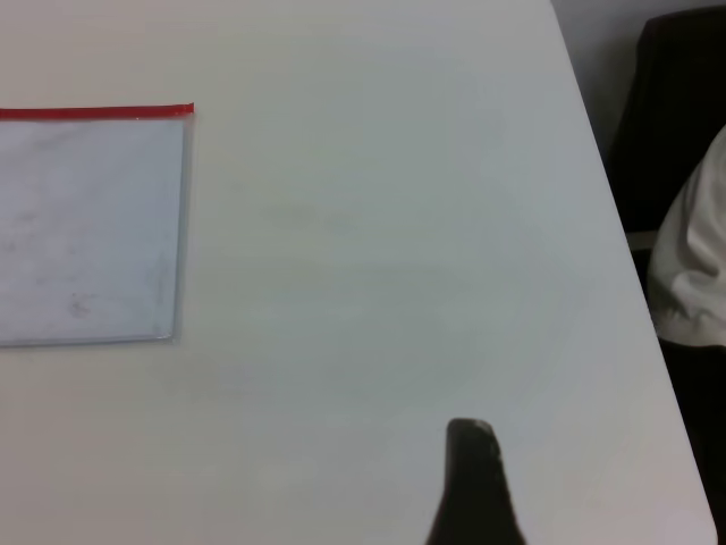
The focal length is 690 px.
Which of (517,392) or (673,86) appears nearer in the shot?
(517,392)

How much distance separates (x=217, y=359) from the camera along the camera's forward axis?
19.54 inches

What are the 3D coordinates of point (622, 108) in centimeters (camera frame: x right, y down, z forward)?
(38.4, -24.6, 100.8)

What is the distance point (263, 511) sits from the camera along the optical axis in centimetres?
44.5

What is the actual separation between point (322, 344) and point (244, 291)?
7.5cm

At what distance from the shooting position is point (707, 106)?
36.66 inches

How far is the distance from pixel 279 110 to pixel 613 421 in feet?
1.245

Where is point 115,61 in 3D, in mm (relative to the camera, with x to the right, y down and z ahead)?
(-222, -200, 641)

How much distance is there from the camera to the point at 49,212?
551mm

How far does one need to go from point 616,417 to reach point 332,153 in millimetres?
311

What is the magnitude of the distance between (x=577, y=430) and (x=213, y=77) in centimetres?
43.7

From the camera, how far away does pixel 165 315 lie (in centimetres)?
51.1

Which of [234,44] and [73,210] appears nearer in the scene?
[73,210]

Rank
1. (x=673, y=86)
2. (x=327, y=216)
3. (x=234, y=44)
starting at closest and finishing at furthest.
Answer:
1. (x=327, y=216)
2. (x=234, y=44)
3. (x=673, y=86)

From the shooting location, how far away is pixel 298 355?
1.645 feet

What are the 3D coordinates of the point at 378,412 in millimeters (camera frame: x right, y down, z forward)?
(15, 94, 483)

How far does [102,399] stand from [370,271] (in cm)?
21.5

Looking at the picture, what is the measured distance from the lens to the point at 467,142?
2.024 feet

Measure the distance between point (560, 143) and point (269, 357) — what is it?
1.072ft

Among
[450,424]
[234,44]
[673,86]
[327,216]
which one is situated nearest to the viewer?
[450,424]

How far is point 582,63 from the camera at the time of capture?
3.091 feet

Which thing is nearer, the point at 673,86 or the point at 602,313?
the point at 602,313

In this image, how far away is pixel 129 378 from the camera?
0.485 meters
